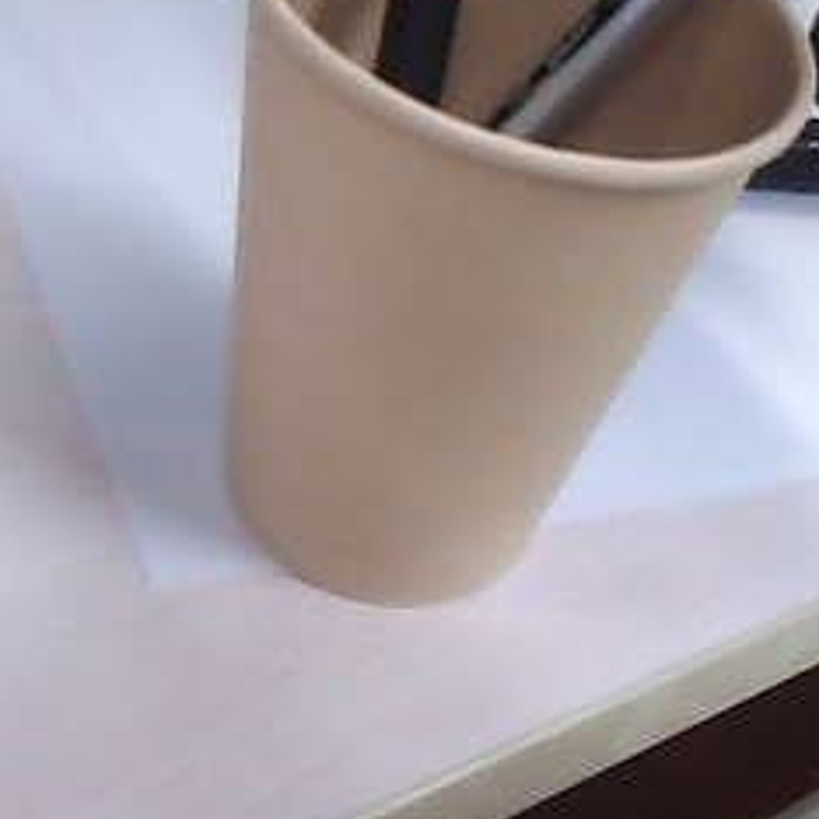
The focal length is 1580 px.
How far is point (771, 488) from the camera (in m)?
0.287
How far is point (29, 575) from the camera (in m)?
0.228
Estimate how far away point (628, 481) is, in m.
0.277
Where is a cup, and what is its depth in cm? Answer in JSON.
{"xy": [453, 285], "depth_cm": 19.8}
